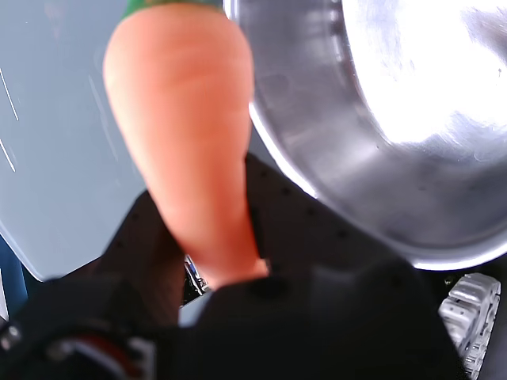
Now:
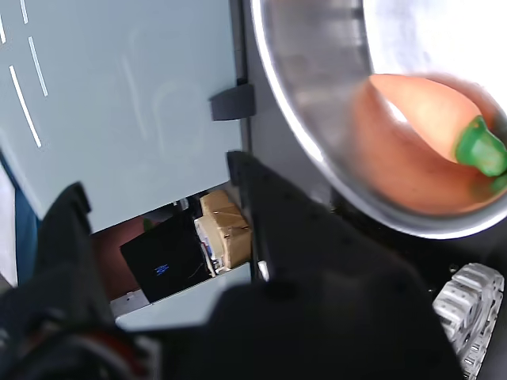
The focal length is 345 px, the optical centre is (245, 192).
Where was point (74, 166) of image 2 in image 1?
[53, 199]
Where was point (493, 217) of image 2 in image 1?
[494, 249]
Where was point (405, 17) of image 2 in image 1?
[388, 26]
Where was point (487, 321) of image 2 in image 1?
[485, 323]
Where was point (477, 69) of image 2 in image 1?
[467, 79]
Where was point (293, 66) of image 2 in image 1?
[272, 89]
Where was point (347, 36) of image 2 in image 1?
[326, 49]
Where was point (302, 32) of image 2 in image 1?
[279, 50]
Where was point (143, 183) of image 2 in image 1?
[124, 208]
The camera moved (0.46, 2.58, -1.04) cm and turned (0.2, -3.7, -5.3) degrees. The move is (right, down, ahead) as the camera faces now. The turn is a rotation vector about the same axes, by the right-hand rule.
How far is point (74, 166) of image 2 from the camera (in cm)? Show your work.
Same point in image 1: (53, 199)
Lens distortion: too large to triangulate
Depth: about 44.7 cm
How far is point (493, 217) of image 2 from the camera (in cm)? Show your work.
Same point in image 1: (494, 249)
Lens distortion: too large to triangulate
Depth: about 11.9 cm
